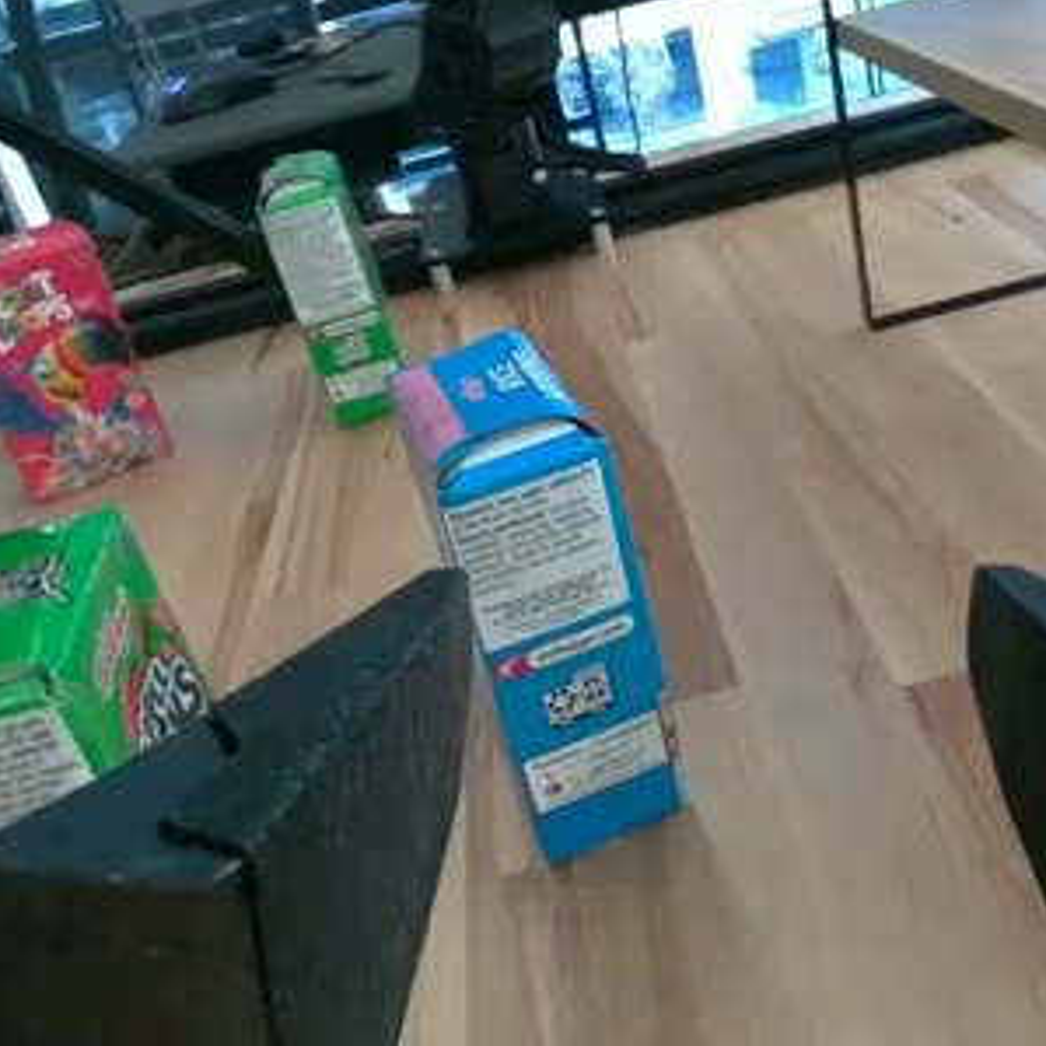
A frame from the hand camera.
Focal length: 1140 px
narrower than 20 mm, the green cereal box at (320,257)? Return a boolean.
Answer:
False
Figure out the length of the green cereal box at (320,257). A rough figure will do.
Answer:
136 mm
Find the depth of the green cereal box at (320,257). A rough figure will do.
Answer:
541 mm
